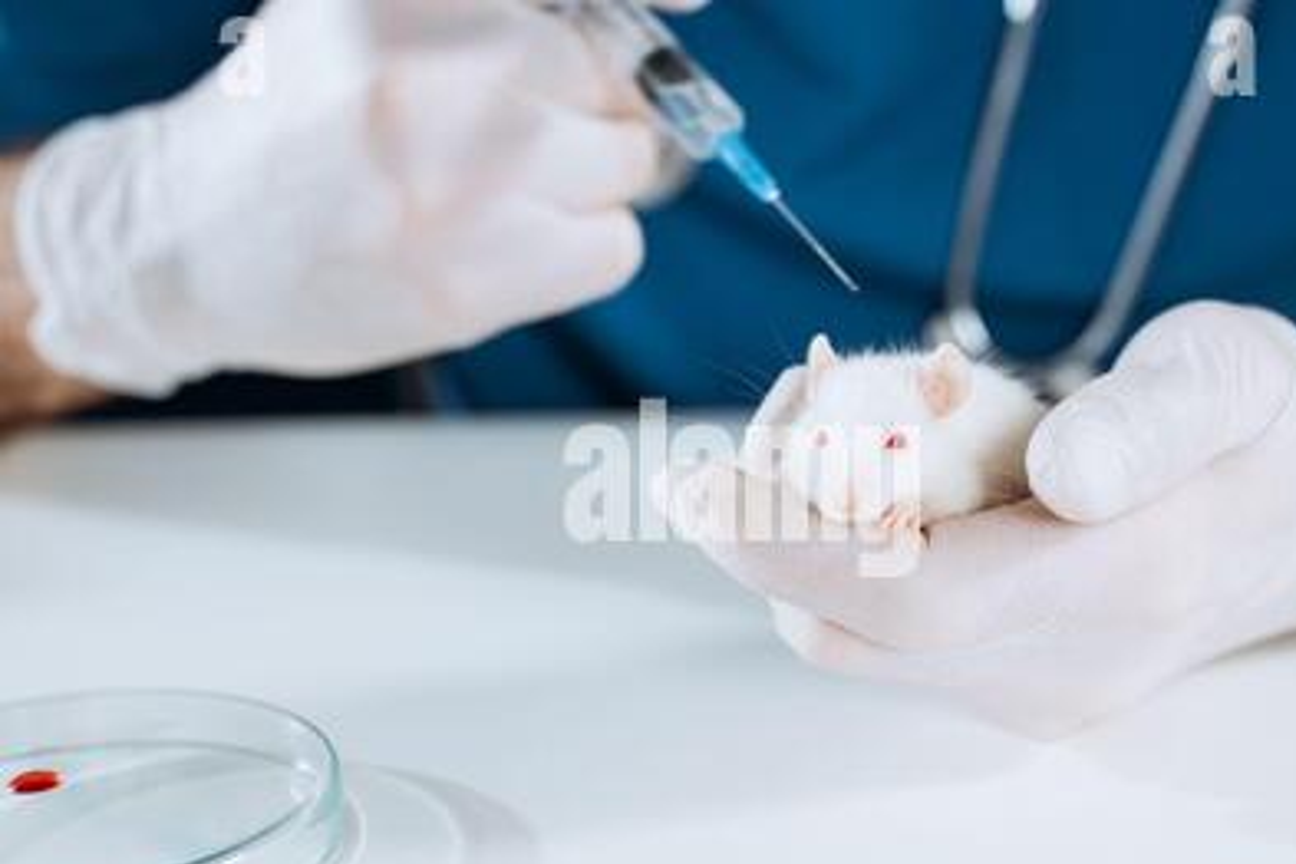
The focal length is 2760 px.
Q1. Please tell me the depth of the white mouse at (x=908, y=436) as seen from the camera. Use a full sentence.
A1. Measured from the camera, the white mouse at (x=908, y=436) is 25.8 inches away.

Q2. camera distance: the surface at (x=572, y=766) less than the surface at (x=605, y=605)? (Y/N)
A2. Y.

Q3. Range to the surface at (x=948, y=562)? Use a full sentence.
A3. Relative to the camera, the surface at (x=948, y=562) sits at a depth of 26.7 inches.

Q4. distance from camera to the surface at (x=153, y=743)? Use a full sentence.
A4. In camera coordinates, the surface at (x=153, y=743) has a depth of 28.6 inches.

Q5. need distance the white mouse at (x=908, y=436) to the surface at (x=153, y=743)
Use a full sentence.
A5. distance from the white mouse at (x=908, y=436) to the surface at (x=153, y=743) is roughly 8.7 inches

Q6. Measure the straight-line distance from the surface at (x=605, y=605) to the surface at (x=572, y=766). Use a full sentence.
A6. The surface at (x=605, y=605) and the surface at (x=572, y=766) sit about 5.0 inches from each other.

